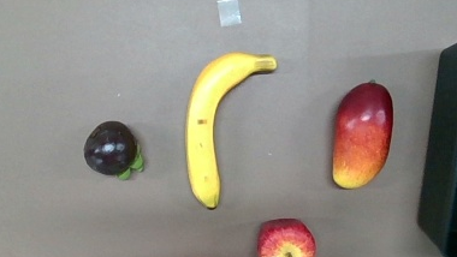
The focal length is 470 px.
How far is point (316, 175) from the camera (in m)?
0.569
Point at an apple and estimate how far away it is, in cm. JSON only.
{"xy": [285, 247], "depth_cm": 52.3}
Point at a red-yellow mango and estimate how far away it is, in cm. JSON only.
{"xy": [361, 135], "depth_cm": 50.7}
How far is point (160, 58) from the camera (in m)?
0.553
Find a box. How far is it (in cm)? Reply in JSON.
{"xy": [440, 165], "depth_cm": 49.7}
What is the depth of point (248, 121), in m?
0.561
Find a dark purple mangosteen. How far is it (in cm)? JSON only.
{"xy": [113, 149], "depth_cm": 51.9}
